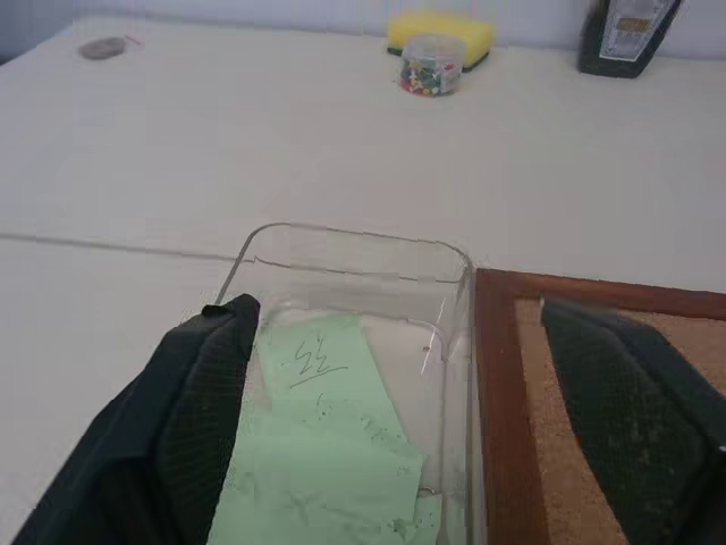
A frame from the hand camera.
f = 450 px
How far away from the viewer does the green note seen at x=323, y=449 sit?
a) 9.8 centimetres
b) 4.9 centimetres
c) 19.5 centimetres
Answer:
c
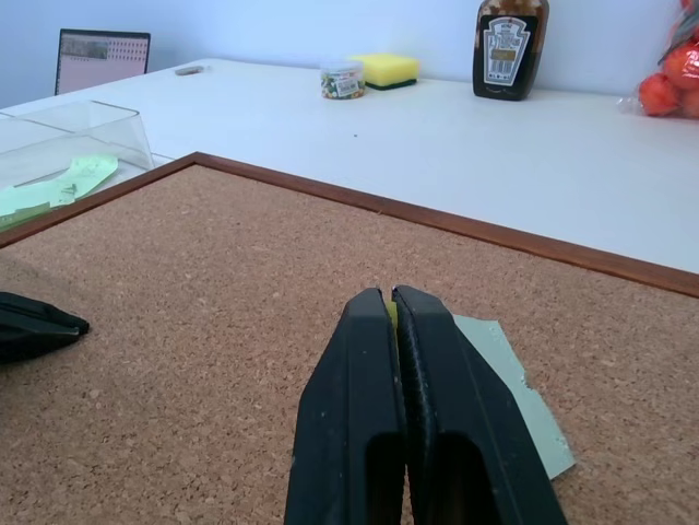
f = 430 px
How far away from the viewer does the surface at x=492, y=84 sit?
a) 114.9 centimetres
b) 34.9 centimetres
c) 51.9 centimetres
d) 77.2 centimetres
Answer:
c
